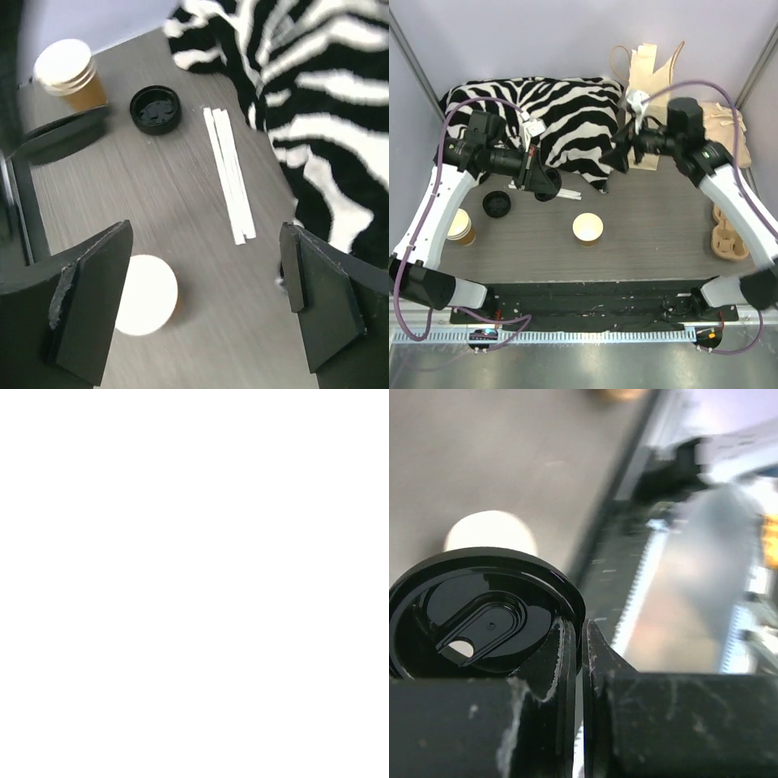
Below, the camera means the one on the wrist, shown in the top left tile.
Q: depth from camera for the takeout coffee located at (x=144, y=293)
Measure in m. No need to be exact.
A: 0.38 m
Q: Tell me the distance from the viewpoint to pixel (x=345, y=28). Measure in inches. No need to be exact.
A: 15 in
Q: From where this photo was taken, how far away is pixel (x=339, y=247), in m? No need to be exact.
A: 0.38 m
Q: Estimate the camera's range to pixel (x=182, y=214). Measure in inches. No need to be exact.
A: 20 in
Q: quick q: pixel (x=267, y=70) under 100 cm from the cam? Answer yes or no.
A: Yes
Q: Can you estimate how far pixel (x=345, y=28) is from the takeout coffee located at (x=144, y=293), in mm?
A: 405 mm
